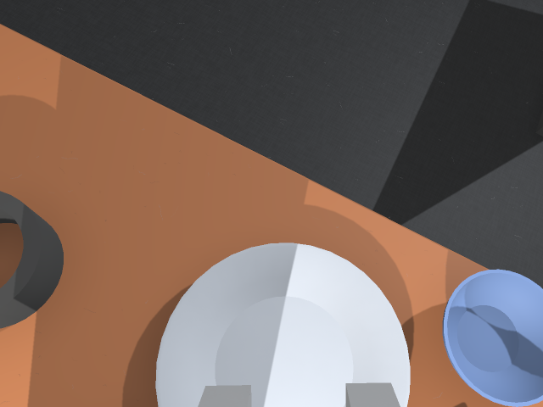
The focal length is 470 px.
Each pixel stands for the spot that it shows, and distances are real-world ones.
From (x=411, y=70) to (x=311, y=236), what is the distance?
1201 millimetres

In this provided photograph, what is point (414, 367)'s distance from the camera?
1.278 feet

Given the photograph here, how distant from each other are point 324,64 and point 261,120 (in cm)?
28.4

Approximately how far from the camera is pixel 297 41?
147.0 cm

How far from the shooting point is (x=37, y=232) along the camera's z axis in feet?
1.19

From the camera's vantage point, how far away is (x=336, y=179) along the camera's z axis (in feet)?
4.30

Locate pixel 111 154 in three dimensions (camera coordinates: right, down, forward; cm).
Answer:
(-14.6, -4.5, 44.0)

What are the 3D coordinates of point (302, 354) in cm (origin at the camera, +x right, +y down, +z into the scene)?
(2.6, 12.5, 38.4)

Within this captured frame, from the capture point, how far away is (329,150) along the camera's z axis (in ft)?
4.40

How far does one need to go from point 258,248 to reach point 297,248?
0.109 ft

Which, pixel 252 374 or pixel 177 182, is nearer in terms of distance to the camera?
pixel 252 374

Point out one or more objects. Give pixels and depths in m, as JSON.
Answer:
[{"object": "plate", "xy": [282, 331], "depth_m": 0.390}, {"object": "bowl", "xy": [506, 337], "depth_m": 0.398}]

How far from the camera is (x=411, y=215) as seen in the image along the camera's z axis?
1287mm

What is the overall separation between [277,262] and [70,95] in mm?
255

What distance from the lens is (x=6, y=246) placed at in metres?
0.41

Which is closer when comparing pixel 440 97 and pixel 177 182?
pixel 177 182

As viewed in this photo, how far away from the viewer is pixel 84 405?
0.37 m

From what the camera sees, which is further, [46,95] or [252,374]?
[46,95]
